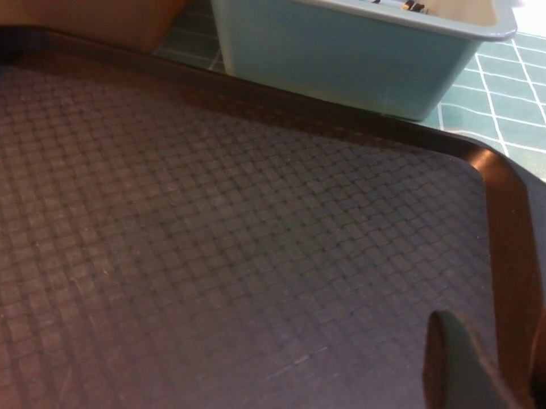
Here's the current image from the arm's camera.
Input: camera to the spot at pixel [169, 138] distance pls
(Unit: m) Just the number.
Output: 0.346
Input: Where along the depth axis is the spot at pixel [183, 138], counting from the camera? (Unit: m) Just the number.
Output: 0.347
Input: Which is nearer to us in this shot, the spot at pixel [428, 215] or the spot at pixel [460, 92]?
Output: spot at pixel [428, 215]
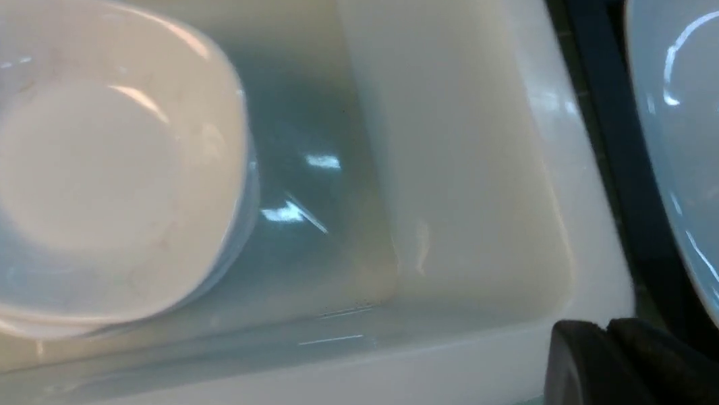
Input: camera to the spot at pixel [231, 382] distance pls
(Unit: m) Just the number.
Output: 0.163
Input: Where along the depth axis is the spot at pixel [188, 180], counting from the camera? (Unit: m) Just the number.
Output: 0.243
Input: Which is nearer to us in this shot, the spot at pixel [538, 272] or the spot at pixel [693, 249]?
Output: spot at pixel [538, 272]
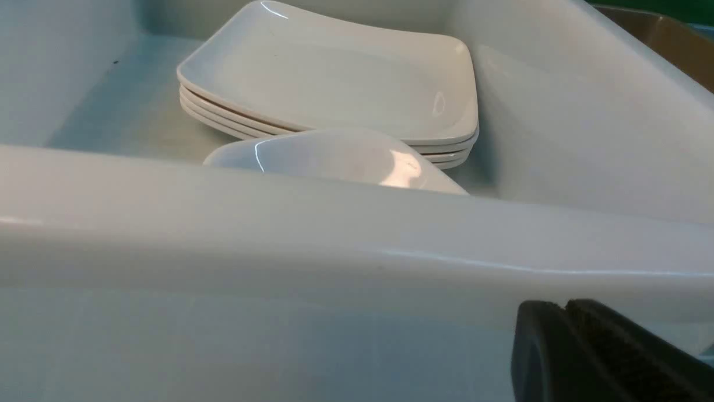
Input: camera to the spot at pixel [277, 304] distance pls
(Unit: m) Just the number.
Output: 0.127
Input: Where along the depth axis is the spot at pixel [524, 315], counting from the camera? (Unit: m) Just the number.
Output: 0.111
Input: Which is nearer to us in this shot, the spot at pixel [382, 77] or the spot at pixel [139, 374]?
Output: spot at pixel [139, 374]
